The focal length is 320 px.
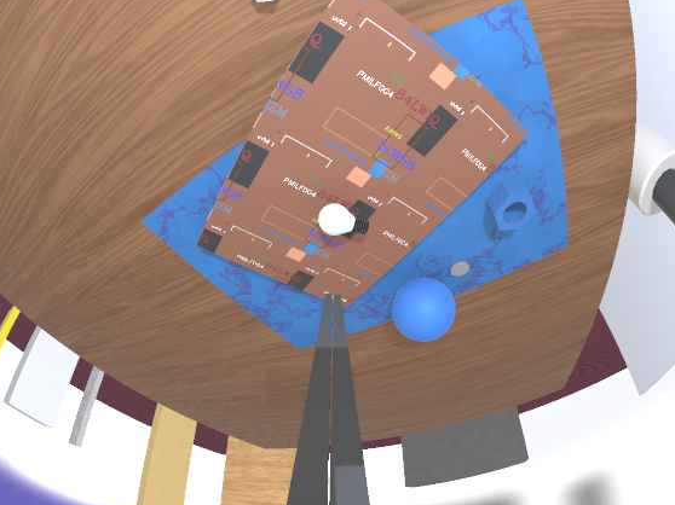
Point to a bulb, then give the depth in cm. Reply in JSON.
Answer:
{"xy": [340, 220], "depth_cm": 23.5}

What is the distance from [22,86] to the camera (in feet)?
0.527

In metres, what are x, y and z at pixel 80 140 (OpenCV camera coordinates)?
(-0.229, -0.099, 0.210)

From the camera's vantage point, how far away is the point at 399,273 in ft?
1.091

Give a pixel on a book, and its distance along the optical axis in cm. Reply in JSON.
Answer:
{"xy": [357, 151], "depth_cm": 22.0}

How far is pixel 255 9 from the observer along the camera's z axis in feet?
0.524

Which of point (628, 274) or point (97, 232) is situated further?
point (628, 274)

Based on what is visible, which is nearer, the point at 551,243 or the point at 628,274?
the point at 551,243

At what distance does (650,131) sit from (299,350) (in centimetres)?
54.5

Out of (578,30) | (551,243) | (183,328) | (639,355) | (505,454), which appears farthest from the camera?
(505,454)

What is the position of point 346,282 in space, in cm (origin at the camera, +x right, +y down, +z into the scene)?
(0.9, 2.9, 31.6)

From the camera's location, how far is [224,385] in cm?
55.0

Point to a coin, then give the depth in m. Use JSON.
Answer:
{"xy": [460, 268], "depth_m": 0.327}

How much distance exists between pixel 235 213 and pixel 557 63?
0.288 meters

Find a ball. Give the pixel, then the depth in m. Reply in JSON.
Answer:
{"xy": [423, 309], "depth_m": 0.291}

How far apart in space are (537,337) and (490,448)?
6.148 ft

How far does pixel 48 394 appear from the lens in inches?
47.73

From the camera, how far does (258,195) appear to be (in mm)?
243

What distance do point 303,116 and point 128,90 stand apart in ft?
0.463

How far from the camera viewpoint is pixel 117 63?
17.1 cm

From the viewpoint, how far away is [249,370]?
0.494 metres
